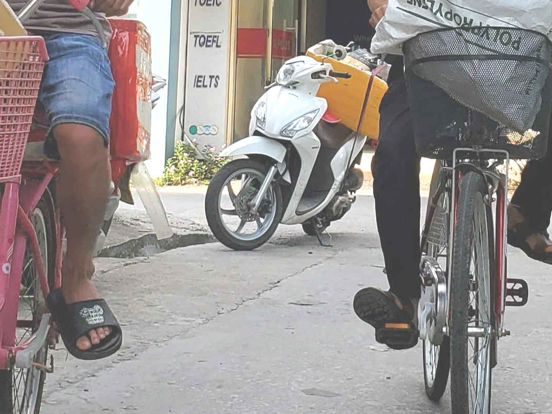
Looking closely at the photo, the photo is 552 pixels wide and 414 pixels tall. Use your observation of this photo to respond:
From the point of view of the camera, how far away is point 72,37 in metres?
3.43

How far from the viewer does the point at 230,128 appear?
52.0 feet

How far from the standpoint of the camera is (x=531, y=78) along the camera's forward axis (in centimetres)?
354

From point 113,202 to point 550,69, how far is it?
180 centimetres

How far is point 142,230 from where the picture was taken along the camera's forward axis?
8723 mm

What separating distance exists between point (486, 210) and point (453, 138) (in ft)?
0.70

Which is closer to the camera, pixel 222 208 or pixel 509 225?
pixel 509 225

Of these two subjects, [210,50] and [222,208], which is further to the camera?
[210,50]

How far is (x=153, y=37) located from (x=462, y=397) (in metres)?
11.4

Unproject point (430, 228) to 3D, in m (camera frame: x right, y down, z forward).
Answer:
(0.46, 0.06, 4.11)

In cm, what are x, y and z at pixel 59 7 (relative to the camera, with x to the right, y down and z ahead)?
(-56, -51, 347)

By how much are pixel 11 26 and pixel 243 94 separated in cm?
1335

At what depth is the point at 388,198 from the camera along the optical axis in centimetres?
414

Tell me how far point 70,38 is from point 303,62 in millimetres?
5759

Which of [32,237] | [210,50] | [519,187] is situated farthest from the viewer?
[210,50]

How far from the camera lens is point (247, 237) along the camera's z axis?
8698mm

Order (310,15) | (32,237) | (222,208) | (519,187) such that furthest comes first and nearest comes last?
(310,15) → (222,208) → (519,187) → (32,237)

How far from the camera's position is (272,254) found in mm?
8512

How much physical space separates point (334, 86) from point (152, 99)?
2.05 meters

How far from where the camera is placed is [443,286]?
375 cm

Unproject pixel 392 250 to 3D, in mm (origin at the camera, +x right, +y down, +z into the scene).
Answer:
(350, 129, 4192)

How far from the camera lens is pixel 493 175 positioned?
3816 millimetres

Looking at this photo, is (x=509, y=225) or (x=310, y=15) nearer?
(x=509, y=225)
